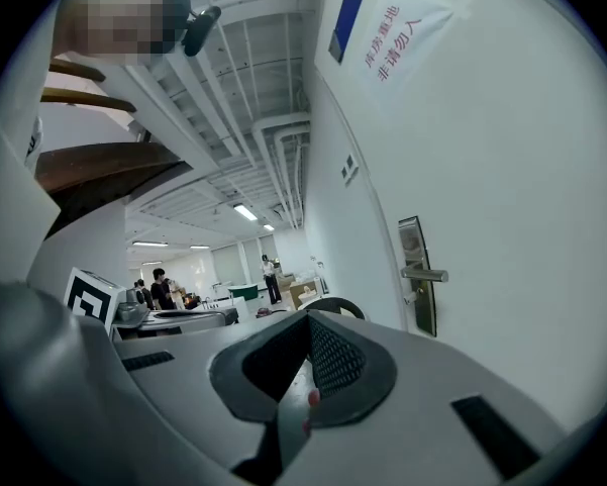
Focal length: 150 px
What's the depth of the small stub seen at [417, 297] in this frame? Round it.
About 35 centimetres
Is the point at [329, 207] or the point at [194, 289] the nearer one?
The point at [329, 207]
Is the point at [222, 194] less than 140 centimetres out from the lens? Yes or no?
No
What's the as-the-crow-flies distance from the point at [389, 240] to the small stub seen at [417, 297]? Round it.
About 26 centimetres
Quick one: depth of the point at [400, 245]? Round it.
About 40 centimetres
